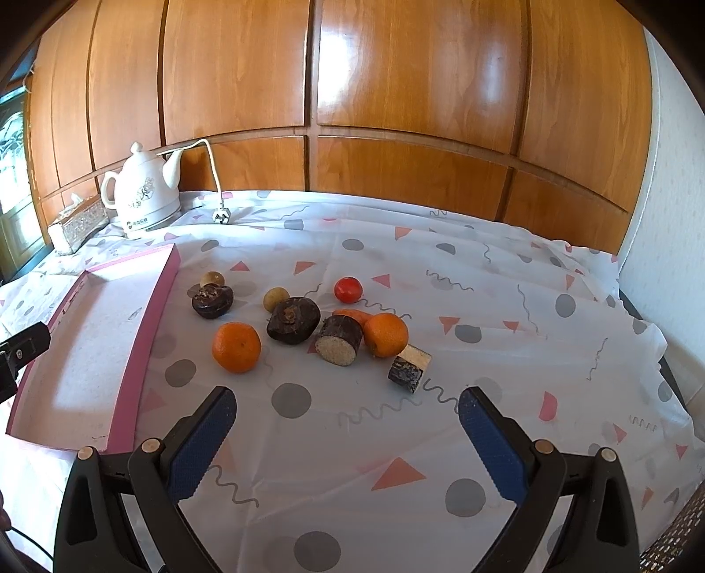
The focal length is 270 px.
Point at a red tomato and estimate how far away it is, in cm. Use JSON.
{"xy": [348, 289], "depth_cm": 28.2}
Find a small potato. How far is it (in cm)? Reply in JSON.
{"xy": [275, 295], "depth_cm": 26.1}
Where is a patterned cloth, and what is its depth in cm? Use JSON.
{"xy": [336, 468], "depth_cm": 15.5}
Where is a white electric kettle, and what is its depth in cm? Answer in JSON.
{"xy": [145, 191], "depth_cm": 38.2}
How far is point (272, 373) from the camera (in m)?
0.212
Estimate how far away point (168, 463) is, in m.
0.055
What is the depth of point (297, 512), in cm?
12.8
